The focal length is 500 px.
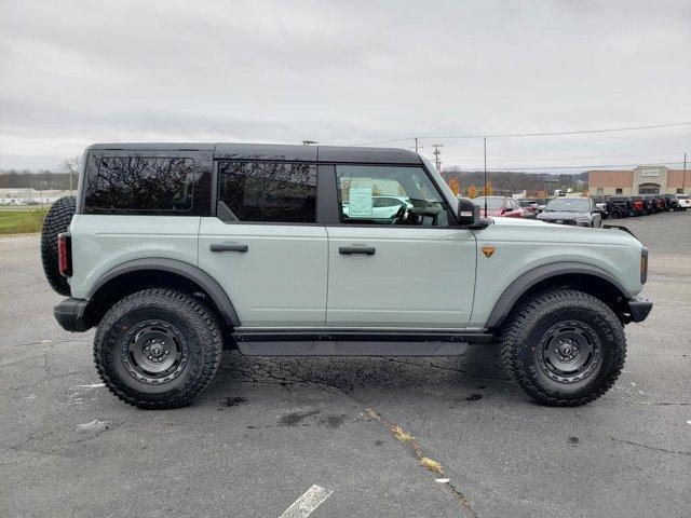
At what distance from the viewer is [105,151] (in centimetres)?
378

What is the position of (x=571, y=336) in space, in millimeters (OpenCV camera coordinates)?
(1762, 601, 3863)

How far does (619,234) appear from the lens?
3.95 m

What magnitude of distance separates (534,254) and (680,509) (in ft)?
6.07

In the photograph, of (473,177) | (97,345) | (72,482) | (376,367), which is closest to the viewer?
(72,482)

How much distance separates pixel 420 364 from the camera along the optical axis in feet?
15.8

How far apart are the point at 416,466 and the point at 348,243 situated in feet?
5.27

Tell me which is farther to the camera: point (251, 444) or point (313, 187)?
point (313, 187)

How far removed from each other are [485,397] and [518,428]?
56 cm

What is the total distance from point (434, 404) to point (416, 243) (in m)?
1.28

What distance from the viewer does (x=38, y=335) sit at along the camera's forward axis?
18.8ft

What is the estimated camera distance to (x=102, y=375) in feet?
12.1

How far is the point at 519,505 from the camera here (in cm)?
260

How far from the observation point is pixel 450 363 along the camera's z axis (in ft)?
15.9

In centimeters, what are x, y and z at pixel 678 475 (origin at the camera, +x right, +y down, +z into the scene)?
(193, 125, 287)

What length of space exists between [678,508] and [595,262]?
5.92 ft

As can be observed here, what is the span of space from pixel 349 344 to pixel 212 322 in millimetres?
1065

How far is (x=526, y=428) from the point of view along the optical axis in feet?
11.4

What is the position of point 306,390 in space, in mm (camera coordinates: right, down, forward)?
(-330, 1098, 4152)

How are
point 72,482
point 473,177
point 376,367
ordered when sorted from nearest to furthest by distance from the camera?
point 72,482
point 376,367
point 473,177

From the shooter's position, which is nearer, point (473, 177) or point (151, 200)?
point (151, 200)

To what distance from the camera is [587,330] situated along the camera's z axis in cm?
381

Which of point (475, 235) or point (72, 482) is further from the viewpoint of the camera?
point (475, 235)
